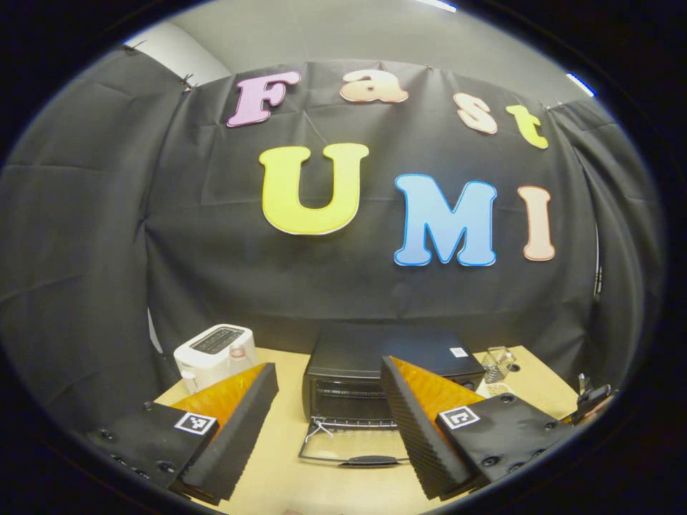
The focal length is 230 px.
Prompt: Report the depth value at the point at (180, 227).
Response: Depth: 26.6in.

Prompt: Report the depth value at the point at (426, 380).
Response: Depth: 4.2in.

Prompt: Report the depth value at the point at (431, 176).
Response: Depth: 26.0in.

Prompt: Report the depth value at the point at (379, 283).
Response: Depth: 27.2in.

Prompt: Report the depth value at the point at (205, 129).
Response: Depth: 26.8in.

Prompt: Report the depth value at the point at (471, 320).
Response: Depth: 26.5in.

